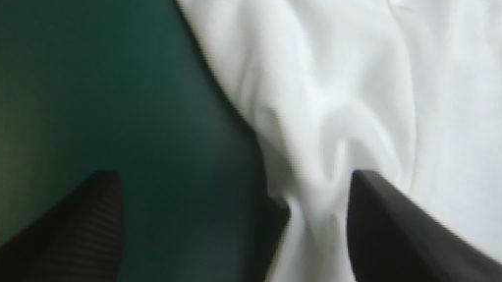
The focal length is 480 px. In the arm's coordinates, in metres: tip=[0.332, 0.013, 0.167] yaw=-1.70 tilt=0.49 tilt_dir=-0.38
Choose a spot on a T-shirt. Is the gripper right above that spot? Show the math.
T-shirt: at (368, 10)
Where the gripper would land: (213, 175)
Offset right in the picture ≈ 0.063 m
Offset up in the picture ≈ 0.066 m
Picture right, in the arm's axes = (cos(yaw), sin(yaw)) = (cos(-1.70), sin(-1.70)) = (-0.129, -0.992)
Picture up, in the arm's axes = (-sin(yaw), cos(yaw)) = (0.992, -0.129)
Move = offset right · picture right + offset up · picture up = 0.063 · (-0.129, -0.992) + 0.066 · (0.992, -0.129) = (0.057, -0.071) m
Goal = tip + move = (0.332, 0.013) + (0.057, -0.071) = (0.389, -0.058) m
Length of the move = √(0.057² + (-0.071)²) = 0.091 m
Lined up (within 0.02 m)? 0.091 ≥ 0.02, so no
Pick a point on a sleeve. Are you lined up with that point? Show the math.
Sleeve: at (283, 0)
Where the gripper would land: (213, 175)
Offset right in the picture ≈ 0.027 m
Offset up in the picture ≈ 0.068 m
Picture right, in the arm's axes = (cos(yaw), sin(yaw)) = (cos(-1.70), sin(-1.70)) = (-0.129, -0.992)
Picture up, in the arm's axes = (-sin(yaw), cos(yaw)) = (0.992, -0.129)
Move = offset right · picture right + offset up · picture up = 0.027 · (-0.129, -0.992) + 0.068 · (0.992, -0.129) = (0.064, -0.036) m
Goal = tip + move = (0.332, 0.013) + (0.064, -0.036) = (0.396, -0.023) m
Length of the move = √(0.064² + (-0.036)²) = 0.073 m
Lined up (within 0.02 m)? 0.073 ≥ 0.02, so no
